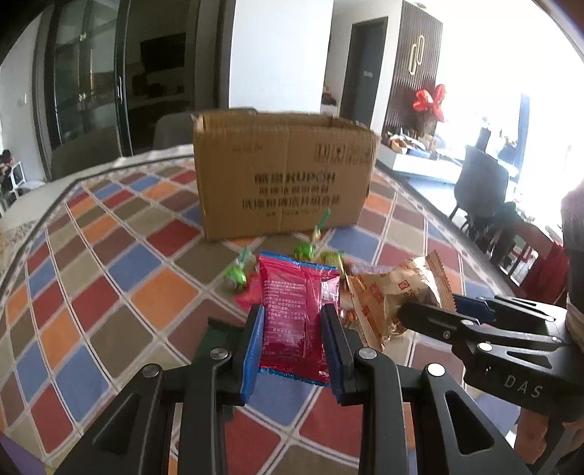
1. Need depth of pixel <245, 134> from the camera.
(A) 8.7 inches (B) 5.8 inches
(A) 8.7 inches
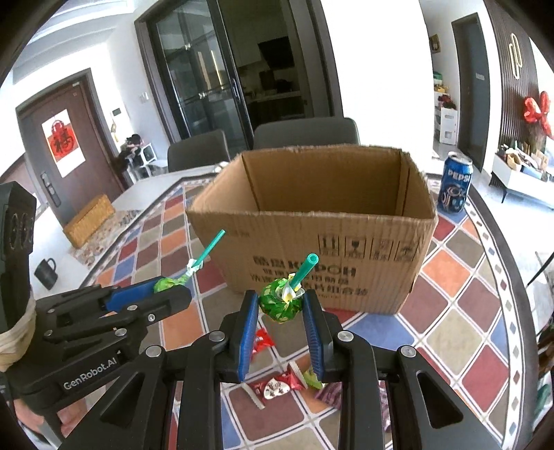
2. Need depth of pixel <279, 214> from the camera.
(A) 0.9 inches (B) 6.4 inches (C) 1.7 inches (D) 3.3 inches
(B) 6.4 inches
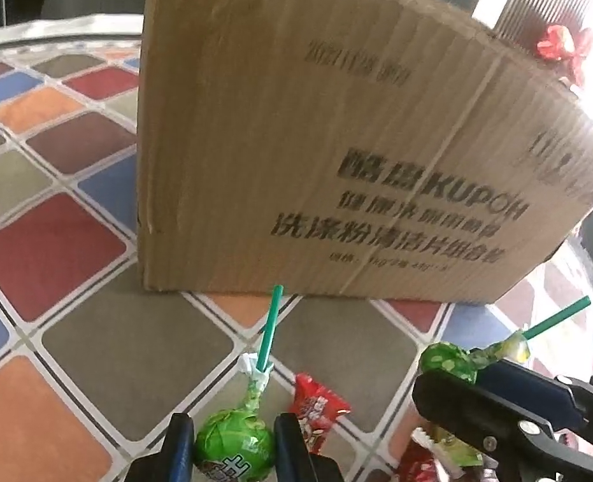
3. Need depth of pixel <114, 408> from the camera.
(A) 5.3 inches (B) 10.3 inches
(A) 5.3 inches
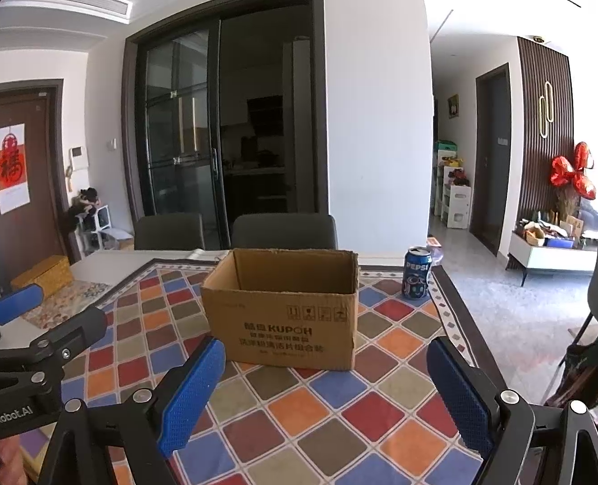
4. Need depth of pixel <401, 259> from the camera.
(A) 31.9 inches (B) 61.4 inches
(A) 31.9 inches
